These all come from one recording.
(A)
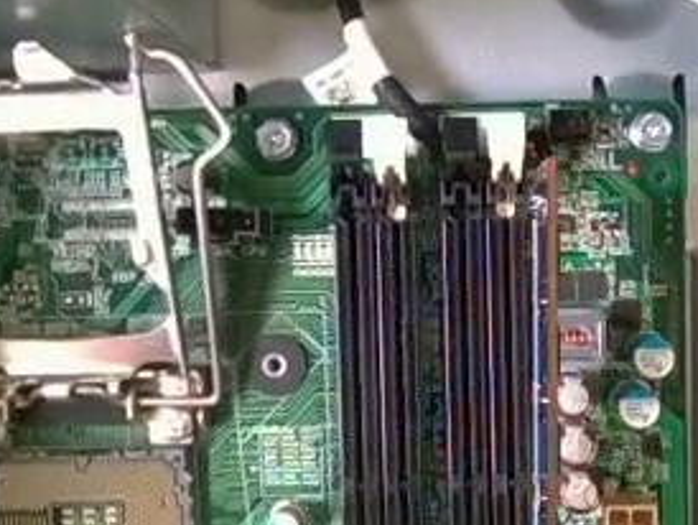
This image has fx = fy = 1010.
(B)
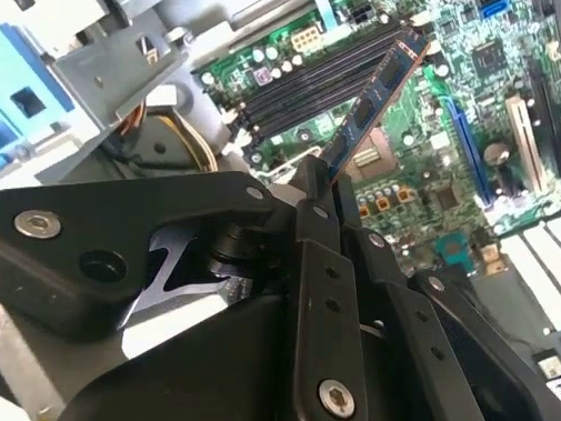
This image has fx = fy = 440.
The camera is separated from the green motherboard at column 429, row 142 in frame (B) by 34 centimeters.
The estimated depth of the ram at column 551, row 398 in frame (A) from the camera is 18 centimeters.
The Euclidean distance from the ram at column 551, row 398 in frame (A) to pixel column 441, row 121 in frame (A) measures 5 centimeters.
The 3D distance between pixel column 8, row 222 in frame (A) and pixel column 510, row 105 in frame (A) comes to 10 centimeters.
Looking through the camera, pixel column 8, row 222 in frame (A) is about 20 centimeters away.
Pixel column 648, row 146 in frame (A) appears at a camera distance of 19 centimeters.
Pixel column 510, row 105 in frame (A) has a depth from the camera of 19 centimeters.
